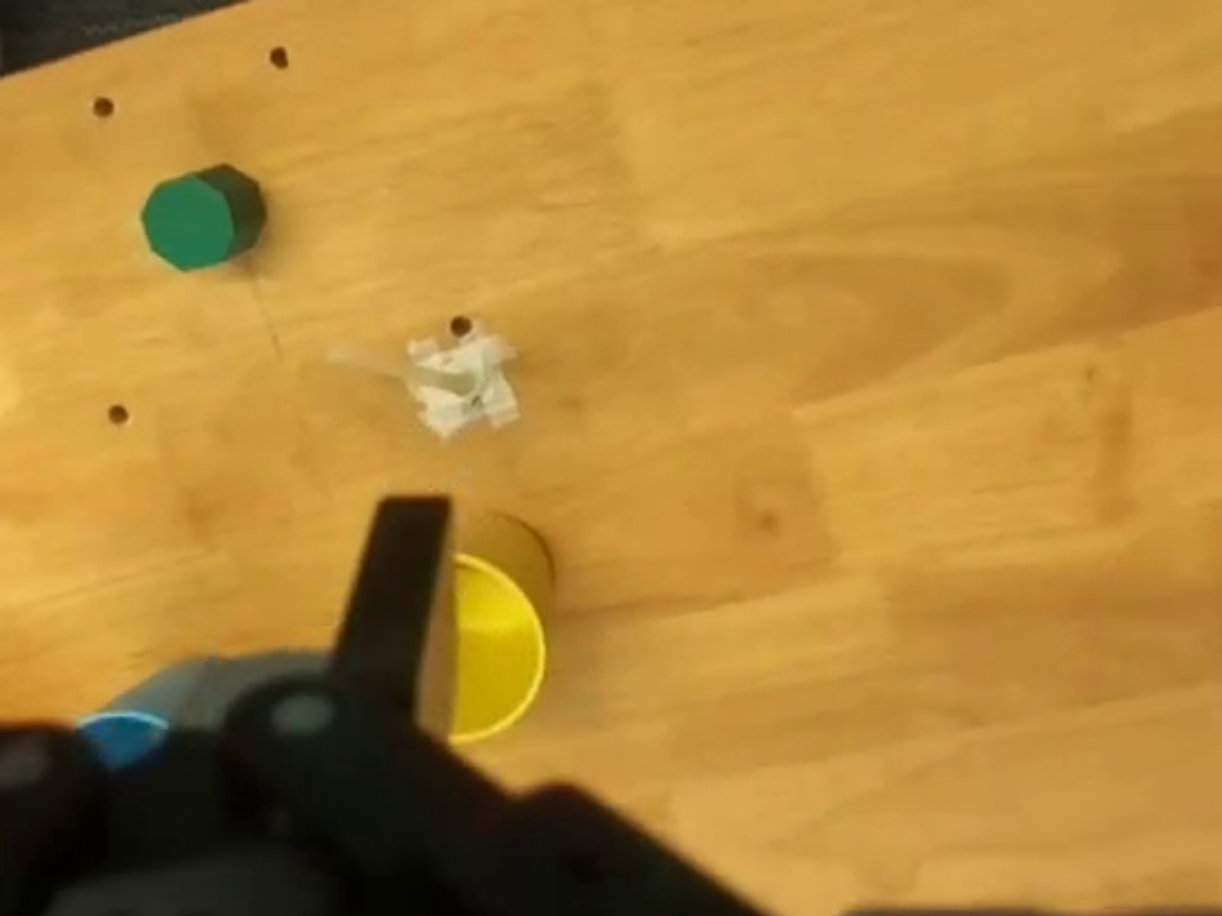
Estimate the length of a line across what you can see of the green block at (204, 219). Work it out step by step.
Physical size: about 4.7 cm
Edges: (146, 234), (262, 205)
Size in pixels = sqrt((262 - 146)^2 + (234 - 205)^2) = 120 px
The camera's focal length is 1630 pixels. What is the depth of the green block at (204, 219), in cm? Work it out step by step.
Depth = focal length * physical size / size in pixels = 1630 * 4.7 / 120 = 63.8 cm
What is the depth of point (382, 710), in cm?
11.7
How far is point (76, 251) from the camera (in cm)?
69.4
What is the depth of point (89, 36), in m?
1.426
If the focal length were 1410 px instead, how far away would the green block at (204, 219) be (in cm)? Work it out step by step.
Depth = focal length * physical size / size in pixels = 1410 * 4.7 / 120 = 55.2 cm
